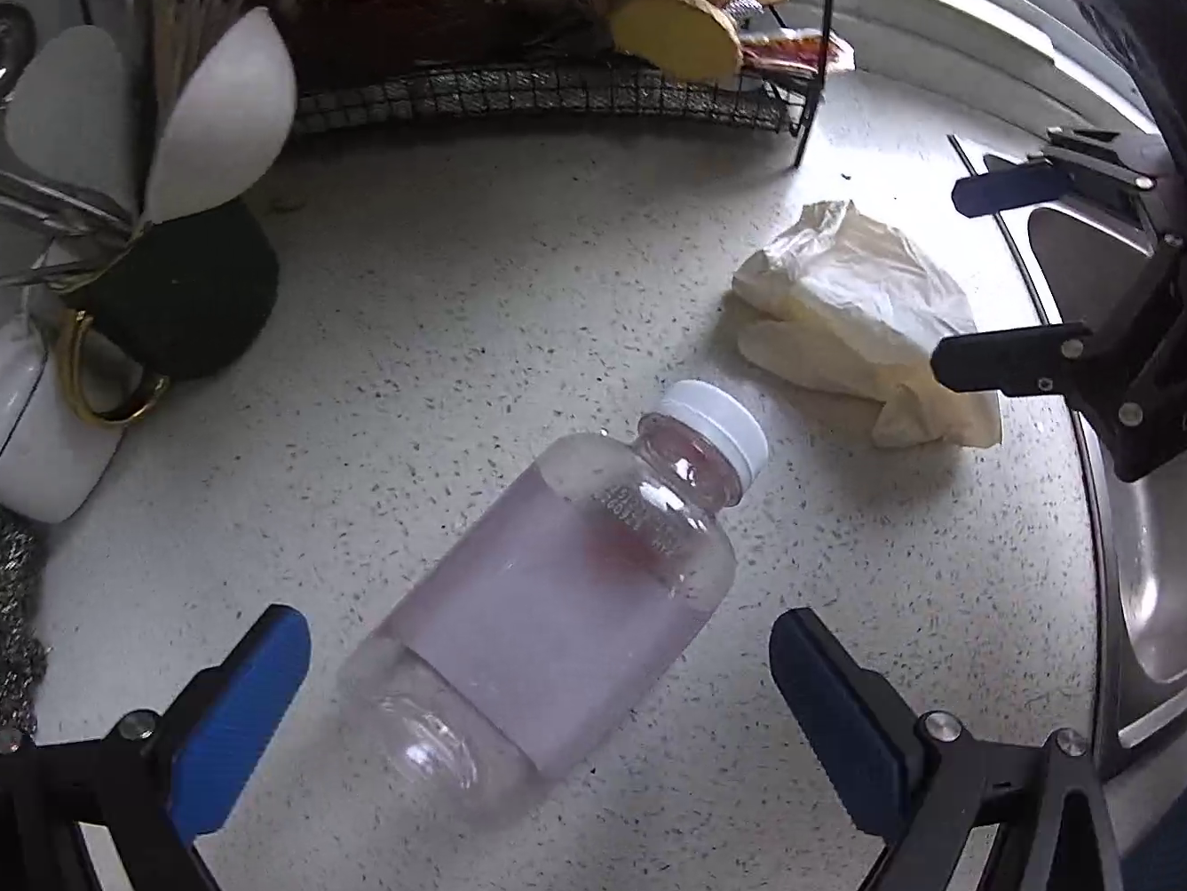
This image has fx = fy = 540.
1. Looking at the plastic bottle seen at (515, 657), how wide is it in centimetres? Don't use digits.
Seven centimetres
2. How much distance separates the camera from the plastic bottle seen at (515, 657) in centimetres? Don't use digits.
Fifteen centimetres
